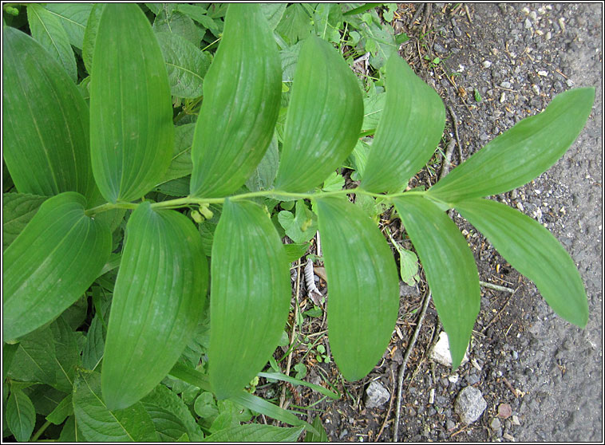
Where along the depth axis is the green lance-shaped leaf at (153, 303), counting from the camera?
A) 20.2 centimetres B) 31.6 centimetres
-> B
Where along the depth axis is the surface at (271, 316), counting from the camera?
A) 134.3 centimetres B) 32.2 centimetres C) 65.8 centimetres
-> B
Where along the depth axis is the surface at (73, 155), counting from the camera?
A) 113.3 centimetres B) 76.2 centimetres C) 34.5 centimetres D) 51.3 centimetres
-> C
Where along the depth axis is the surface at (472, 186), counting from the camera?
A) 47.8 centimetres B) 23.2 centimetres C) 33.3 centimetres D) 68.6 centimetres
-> C
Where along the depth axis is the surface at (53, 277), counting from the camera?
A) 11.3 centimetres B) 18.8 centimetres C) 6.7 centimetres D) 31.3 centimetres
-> D
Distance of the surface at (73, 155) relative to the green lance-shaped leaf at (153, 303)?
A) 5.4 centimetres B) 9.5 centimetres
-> B
